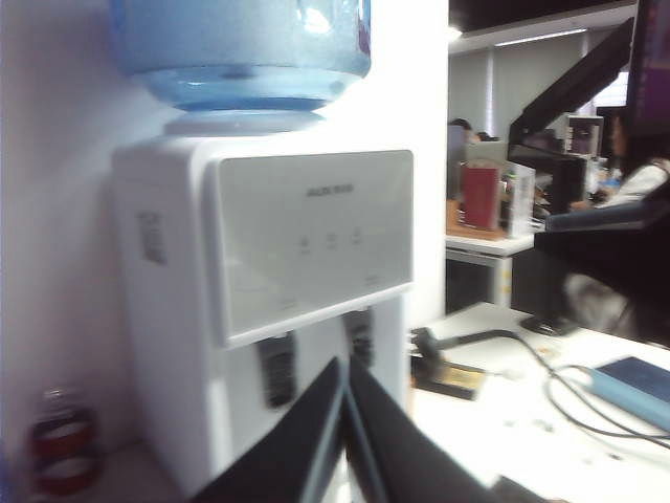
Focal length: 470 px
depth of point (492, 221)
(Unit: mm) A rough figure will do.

roughly 1596mm

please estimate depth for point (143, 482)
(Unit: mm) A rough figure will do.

roughly 548mm

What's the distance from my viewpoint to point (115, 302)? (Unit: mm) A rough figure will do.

roughly 572mm

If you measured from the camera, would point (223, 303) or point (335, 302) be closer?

point (223, 303)

